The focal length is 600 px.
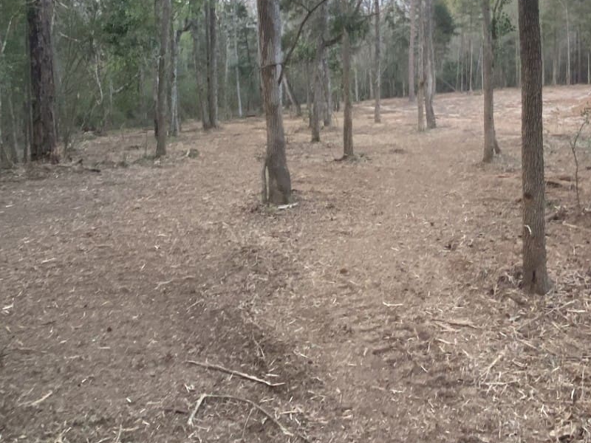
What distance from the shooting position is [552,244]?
5.26 m

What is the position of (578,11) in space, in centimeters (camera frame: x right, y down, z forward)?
(1776, -1314, 3374)

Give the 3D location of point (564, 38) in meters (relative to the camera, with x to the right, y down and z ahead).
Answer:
(19.37, -13.11, 39.16)

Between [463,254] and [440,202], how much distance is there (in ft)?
7.56

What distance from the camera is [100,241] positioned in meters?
6.52

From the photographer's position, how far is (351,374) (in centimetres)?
373

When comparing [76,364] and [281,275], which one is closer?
[76,364]

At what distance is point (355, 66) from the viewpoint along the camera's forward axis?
36782 millimetres

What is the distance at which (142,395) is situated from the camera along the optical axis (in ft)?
12.0

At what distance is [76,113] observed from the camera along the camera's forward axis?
16.3 metres

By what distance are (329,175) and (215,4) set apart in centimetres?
1531

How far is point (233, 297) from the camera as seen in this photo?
16.0ft

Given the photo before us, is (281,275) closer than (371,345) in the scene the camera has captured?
No

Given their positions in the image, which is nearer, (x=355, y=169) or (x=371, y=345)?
(x=371, y=345)

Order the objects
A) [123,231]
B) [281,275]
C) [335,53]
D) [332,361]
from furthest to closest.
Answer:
[335,53]
[123,231]
[281,275]
[332,361]

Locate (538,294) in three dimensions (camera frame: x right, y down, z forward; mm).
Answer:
(1795, 518, 4292)

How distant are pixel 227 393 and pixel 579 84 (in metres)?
43.7

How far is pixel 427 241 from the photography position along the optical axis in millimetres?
5924

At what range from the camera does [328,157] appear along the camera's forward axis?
40.6 ft

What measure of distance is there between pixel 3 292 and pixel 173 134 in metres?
14.5

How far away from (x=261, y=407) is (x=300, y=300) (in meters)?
1.36

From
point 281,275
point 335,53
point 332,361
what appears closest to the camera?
point 332,361

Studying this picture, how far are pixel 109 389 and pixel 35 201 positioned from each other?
5.75m
